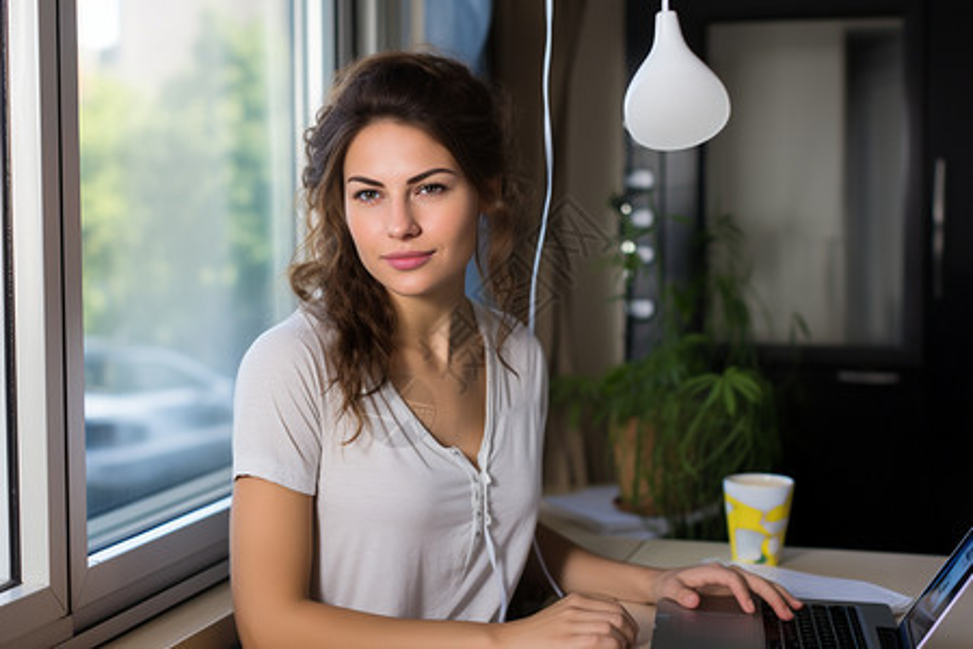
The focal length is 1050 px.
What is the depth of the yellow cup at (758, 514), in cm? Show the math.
Opposite edges: (758, 473), (758, 565)
Actual span ≈ 12.9 cm
Apparent span = 565 - 473 = 92 px
Depth = focal length * actual span / apparent span = 1050 * 12.9 / 92 = 147.2 cm
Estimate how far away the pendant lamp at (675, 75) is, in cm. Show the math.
Opposite edges: (667, 0), (667, 152)
Actual span ≈ 16.6 cm
Apparent span = 152 - 0 = 152 px
Depth = focal length * actual span / apparent span = 1050 * 16.6 / 152 = 114.7 cm
